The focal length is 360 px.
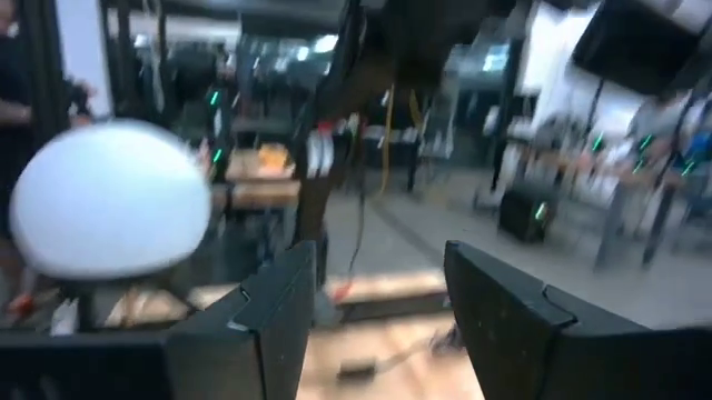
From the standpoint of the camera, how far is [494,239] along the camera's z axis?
3.639m

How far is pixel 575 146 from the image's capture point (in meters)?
3.452

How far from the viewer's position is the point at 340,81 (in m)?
0.286

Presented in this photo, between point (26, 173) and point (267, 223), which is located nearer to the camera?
point (26, 173)

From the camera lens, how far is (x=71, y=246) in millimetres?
369

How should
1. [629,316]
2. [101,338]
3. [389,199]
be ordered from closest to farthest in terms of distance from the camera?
[101,338], [629,316], [389,199]

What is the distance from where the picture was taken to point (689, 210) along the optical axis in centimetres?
325.6

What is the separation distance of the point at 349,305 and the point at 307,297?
732mm

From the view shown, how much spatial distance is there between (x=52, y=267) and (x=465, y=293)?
439 mm

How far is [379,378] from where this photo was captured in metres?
0.606

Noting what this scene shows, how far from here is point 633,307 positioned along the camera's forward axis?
2536 mm

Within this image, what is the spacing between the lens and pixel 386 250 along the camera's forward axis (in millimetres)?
3194

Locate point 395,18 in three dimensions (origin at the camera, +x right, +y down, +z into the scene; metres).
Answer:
(0.022, -0.095, 0.191)

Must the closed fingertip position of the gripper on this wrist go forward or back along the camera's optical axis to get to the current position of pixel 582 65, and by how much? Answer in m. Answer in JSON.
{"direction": "forward", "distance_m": 0.032}

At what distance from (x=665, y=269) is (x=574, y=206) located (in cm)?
90.8

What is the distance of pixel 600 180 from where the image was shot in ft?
10.474

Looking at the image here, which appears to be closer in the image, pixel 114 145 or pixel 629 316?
pixel 114 145

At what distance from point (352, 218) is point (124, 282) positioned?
11.265 feet

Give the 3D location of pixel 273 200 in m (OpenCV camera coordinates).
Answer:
(-0.384, 0.013, 1.720)

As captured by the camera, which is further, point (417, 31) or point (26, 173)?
point (26, 173)

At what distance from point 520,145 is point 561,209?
33.24 inches

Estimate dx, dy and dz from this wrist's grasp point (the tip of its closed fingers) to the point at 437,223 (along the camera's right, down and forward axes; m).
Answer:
(0.903, 0.268, 3.859)

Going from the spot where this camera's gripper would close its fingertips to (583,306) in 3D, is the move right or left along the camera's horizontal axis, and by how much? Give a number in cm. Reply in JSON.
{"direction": "right", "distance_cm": 3.3}

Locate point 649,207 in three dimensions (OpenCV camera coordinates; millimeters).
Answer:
(2614, 85, 3174)

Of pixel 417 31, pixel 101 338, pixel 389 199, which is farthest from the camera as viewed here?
pixel 389 199

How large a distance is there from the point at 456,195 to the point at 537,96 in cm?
165.3

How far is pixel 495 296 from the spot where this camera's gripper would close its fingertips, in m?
0.035
